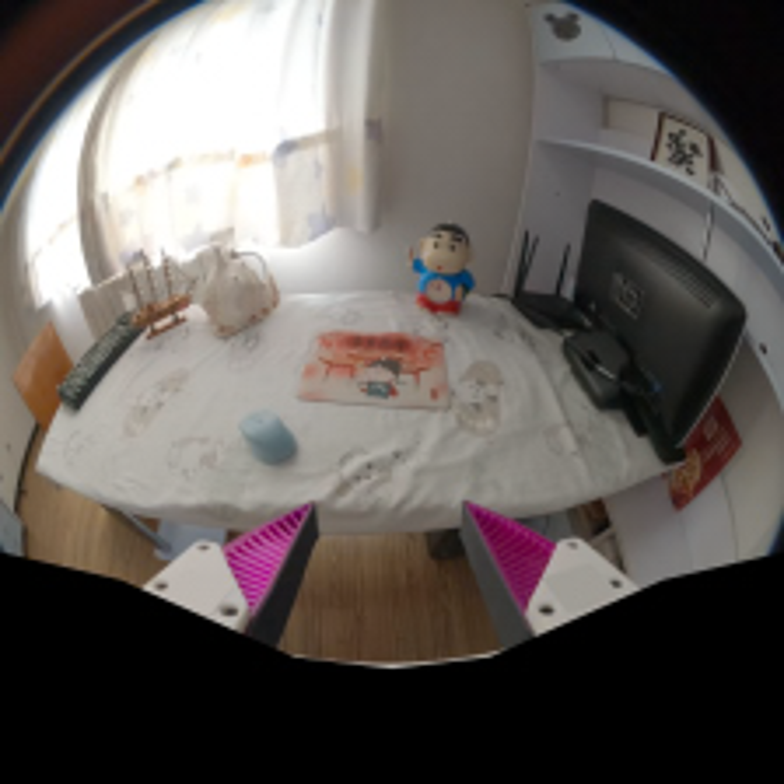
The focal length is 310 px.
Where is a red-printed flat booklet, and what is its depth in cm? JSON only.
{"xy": [376, 365], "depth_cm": 57.4}
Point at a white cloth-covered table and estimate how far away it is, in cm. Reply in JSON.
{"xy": [211, 449], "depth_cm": 41.0}
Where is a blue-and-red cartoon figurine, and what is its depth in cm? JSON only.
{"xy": [442, 267], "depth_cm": 62.0}
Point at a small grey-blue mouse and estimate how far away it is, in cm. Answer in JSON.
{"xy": [271, 442], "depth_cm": 40.0}
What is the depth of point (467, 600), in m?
0.93
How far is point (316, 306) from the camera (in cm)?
71.6
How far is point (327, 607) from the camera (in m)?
0.89
